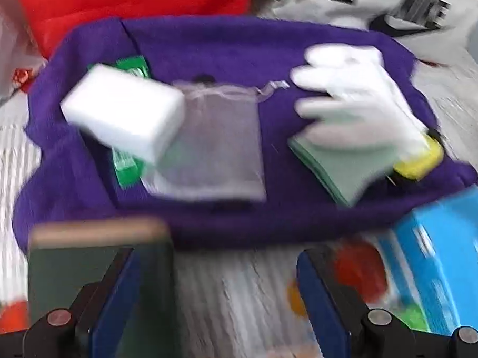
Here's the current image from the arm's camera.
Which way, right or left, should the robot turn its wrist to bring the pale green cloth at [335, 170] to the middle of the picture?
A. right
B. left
A

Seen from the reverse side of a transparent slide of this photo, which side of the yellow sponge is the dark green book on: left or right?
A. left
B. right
B

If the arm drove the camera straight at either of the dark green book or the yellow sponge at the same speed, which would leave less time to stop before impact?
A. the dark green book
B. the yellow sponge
A

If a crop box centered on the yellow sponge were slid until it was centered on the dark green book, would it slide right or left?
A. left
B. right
A

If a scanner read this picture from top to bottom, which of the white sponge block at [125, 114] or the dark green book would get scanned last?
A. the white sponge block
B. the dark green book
B

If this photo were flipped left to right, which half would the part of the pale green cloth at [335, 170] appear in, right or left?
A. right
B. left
B

